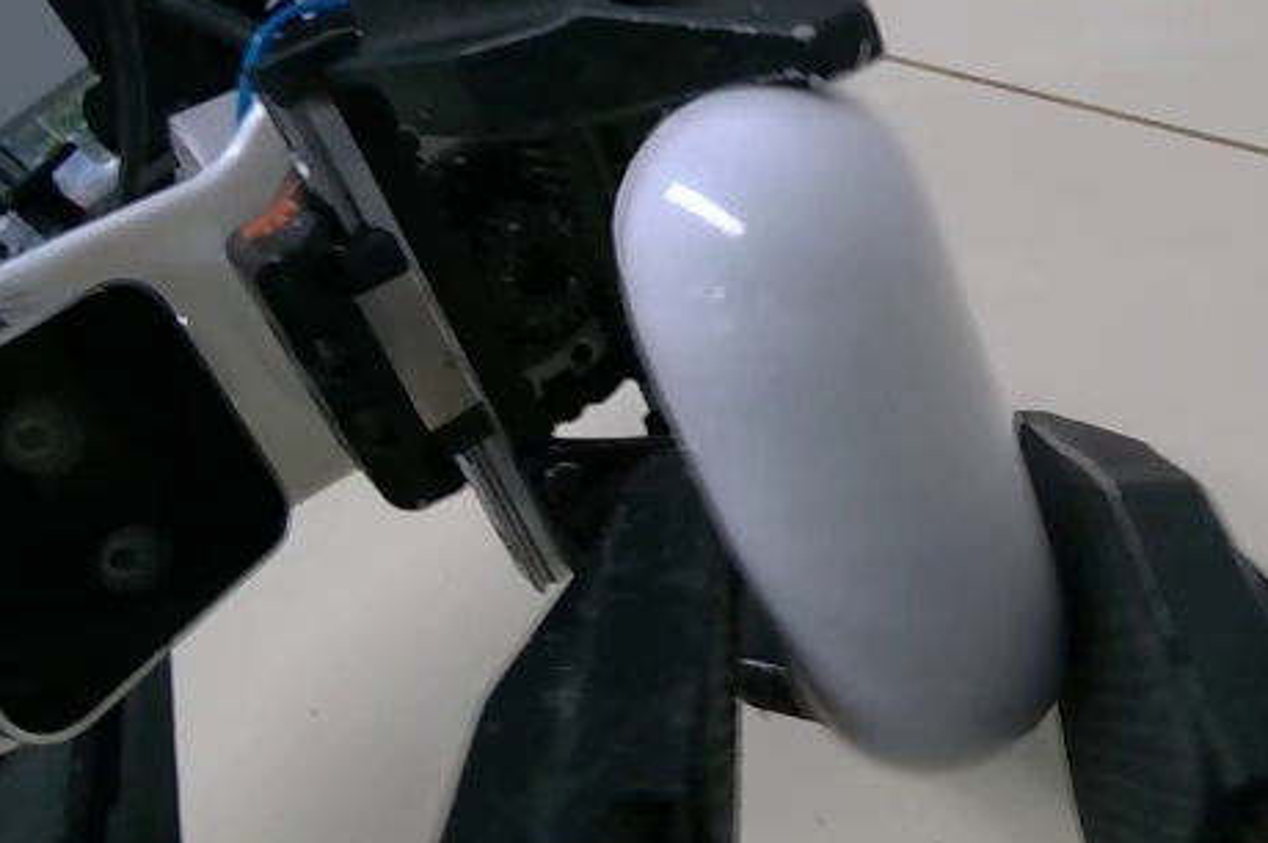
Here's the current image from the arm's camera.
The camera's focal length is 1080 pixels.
I'd like to know the width of the white earbud located at <836, 409>. Answer in m. -> 0.022 m
Measure longest side of the white earbud located at <836, 409>. Answer in m. -> 0.048 m
The white earbud located at <836, 409> — depth, in m? -> 0.070 m
